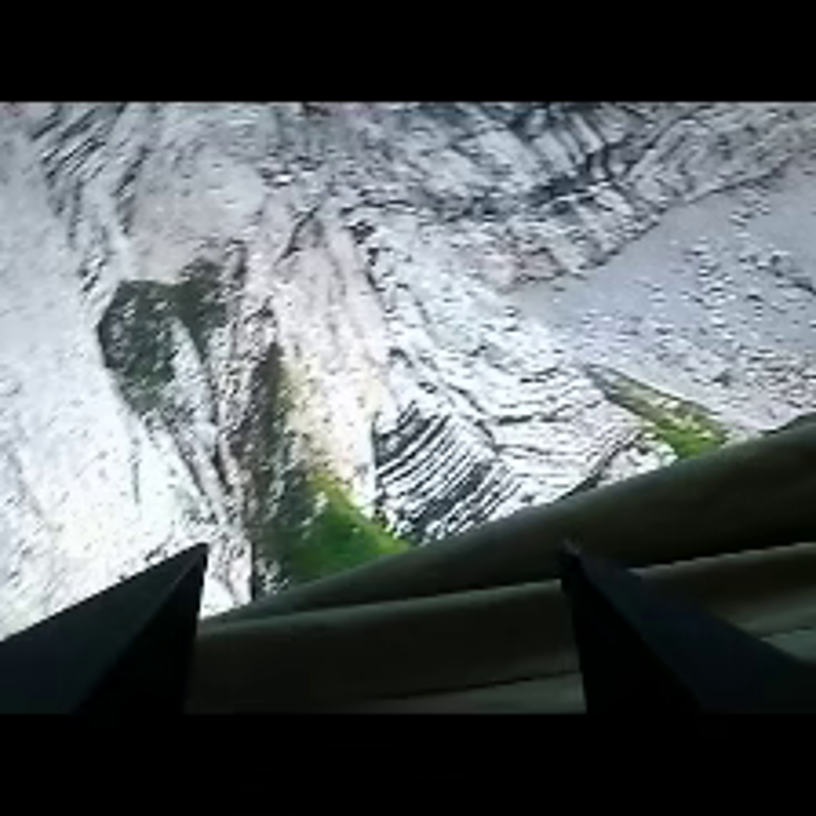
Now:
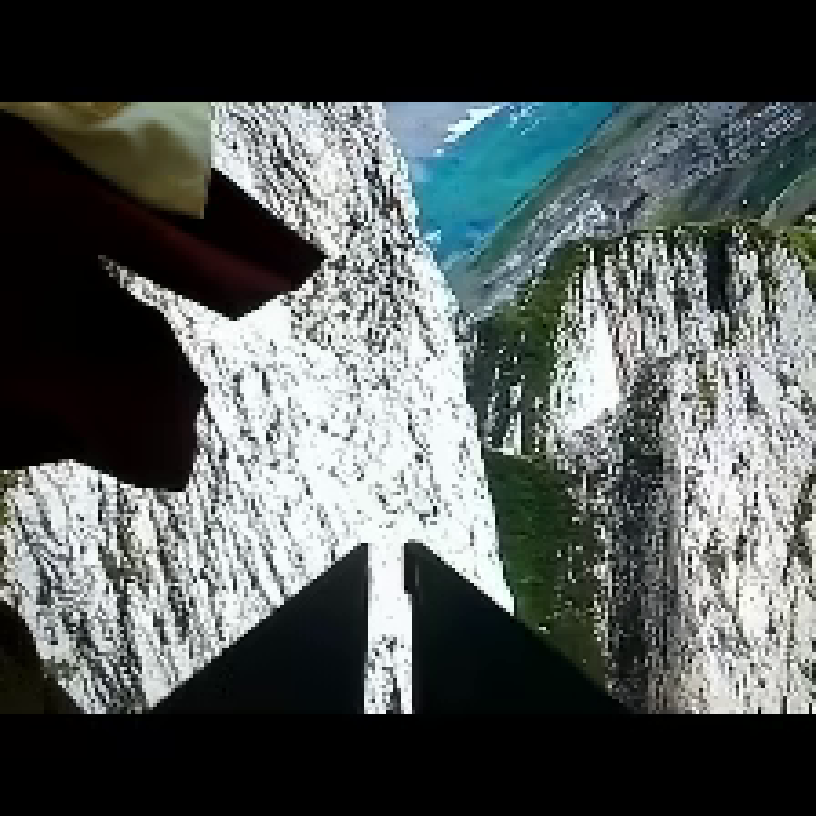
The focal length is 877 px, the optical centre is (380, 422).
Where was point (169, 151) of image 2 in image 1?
out of view
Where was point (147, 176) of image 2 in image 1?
out of view
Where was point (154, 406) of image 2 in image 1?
out of view
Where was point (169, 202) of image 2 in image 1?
out of view
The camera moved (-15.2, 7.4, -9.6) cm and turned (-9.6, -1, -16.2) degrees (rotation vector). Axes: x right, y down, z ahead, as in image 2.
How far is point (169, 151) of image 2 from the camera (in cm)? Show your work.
In image 1: out of view, so can't triangulate
Depth by eye ≈ 41.7 cm
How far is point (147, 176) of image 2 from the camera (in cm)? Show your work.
In image 1: out of view, so can't triangulate
Depth by eye ≈ 41.6 cm
